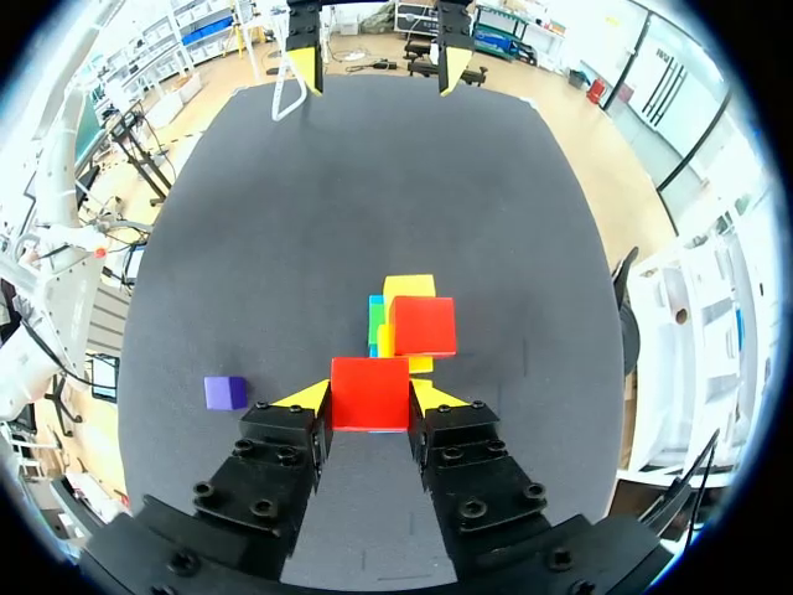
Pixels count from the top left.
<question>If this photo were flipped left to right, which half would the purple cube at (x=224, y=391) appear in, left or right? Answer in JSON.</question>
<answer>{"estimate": "right"}</answer>
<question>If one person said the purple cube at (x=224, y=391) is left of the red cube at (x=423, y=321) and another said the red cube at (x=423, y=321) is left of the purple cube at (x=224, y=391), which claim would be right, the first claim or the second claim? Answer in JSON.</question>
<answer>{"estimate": "the first claim"}</answer>
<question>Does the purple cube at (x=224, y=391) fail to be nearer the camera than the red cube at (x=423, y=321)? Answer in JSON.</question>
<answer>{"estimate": "yes"}</answer>
